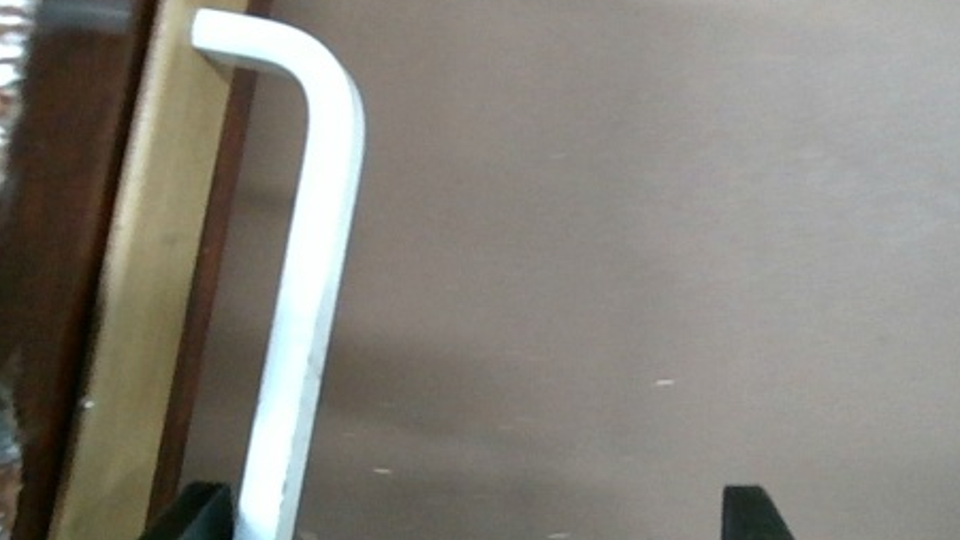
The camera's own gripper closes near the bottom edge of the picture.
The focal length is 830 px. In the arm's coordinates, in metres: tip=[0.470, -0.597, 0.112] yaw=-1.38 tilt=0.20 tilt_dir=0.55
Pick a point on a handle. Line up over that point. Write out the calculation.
Handle: pixel (301, 338)
Spot straight below the gripper: (528, 430)
Error right in the image ≈ -0.026 m
Error up in the image ≈ 0.040 m
Image right, in the arm's axes = (cos(yaw), sin(yaw)) = (cos(-1.38), sin(-1.38)) = (0.190, -0.982)
Image up, in the arm's axes = (-sin(yaw), cos(yaw)) = (0.982, 0.190)
Move = error right × image right + error up × image up = -0.026 × (0.190, -0.982) + 0.040 × (0.982, 0.190) = (0.034, 0.033) m
Goal = tip + move = (0.470, -0.597) + (0.034, 0.033) = (0.504, -0.564) m
Length of the move = √(0.034² + 0.033²) = 0.047 m
Already lined up (within 0.02 m)? 0.047 ≥ 0.02, so no
